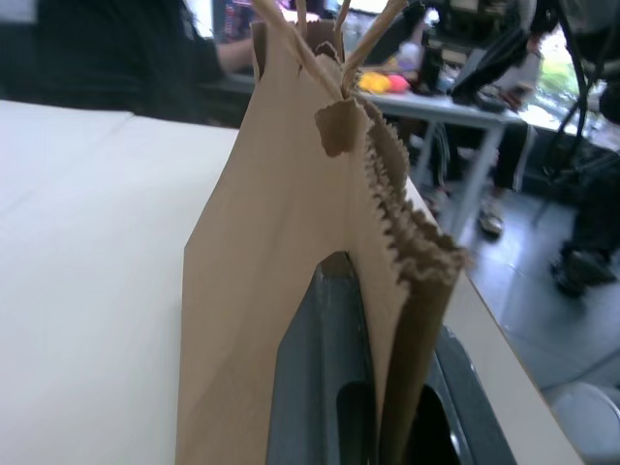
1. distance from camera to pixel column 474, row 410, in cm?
I'd estimate 6.0 centimeters.
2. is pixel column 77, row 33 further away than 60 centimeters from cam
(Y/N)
Y
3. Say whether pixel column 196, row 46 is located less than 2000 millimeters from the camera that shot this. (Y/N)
Y
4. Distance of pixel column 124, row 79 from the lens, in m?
0.859 meters or so.
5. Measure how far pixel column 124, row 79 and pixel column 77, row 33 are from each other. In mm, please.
Best guess: 127 millimeters.
